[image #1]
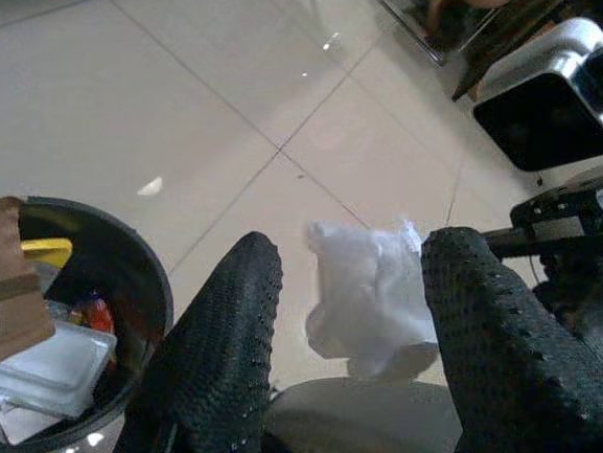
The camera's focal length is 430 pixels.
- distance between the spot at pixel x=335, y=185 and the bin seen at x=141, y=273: 658 mm
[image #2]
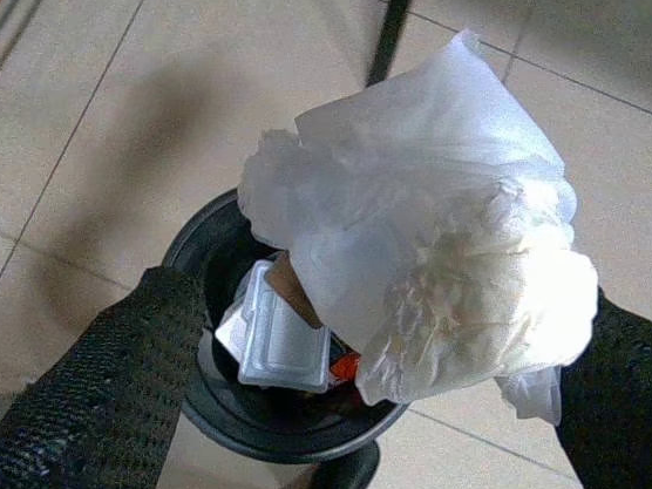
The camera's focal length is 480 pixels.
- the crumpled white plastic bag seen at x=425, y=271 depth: 71 mm
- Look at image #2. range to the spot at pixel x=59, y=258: 651 mm
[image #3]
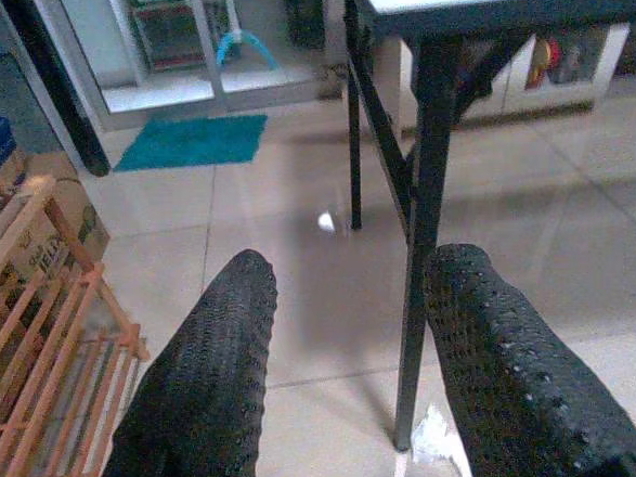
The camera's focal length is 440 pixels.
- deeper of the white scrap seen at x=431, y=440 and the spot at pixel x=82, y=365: the spot at pixel x=82, y=365
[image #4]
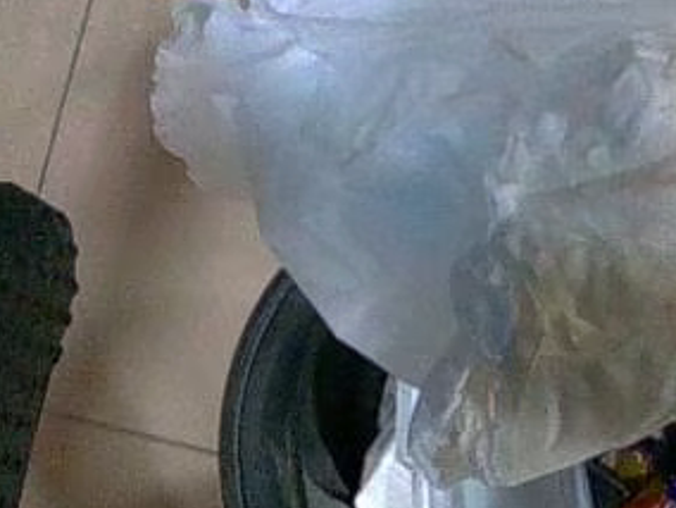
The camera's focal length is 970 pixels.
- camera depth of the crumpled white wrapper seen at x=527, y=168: 74 mm
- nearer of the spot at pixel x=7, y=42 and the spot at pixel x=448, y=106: the spot at pixel x=448, y=106
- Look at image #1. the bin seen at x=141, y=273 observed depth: 514 mm
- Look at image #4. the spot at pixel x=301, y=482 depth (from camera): 529 mm
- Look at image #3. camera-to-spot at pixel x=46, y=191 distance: 625 mm
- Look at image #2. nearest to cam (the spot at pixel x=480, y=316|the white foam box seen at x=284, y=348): the spot at pixel x=480, y=316
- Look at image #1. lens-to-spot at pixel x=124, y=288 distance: 545 mm
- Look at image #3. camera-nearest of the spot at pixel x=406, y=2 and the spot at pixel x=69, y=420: the spot at pixel x=406, y=2
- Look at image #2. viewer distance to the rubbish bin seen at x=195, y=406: 400 mm
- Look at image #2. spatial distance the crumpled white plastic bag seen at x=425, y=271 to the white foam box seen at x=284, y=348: 493 mm
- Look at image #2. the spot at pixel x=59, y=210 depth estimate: 661 mm
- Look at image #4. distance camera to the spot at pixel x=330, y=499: 563 mm
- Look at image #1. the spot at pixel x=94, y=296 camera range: 574 mm
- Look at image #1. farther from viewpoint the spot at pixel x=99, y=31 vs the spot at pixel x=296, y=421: the spot at pixel x=99, y=31
